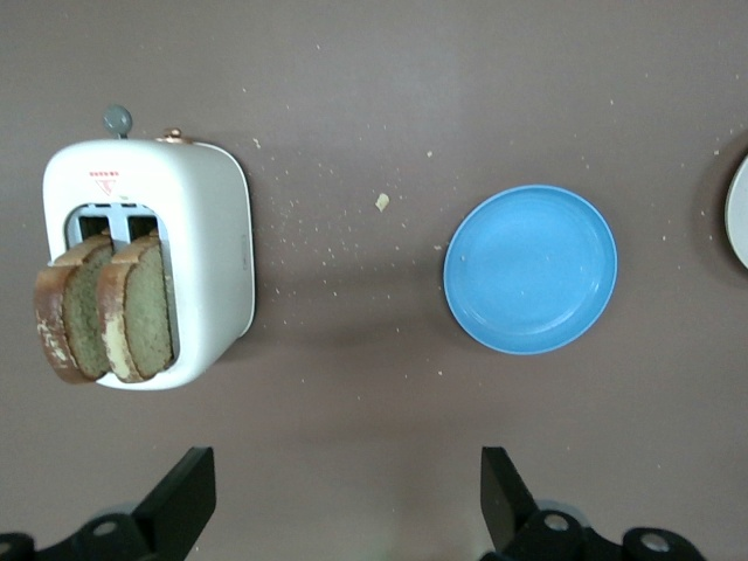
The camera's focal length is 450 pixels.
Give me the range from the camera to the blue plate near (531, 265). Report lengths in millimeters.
Somewhere near 535 millimeters.
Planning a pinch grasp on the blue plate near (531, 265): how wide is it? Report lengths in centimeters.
My estimate is 19.7 centimeters.
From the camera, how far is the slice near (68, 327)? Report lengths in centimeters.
It's 32.8 centimeters away.
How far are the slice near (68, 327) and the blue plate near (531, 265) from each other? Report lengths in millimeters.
Roughly 460 millimeters.
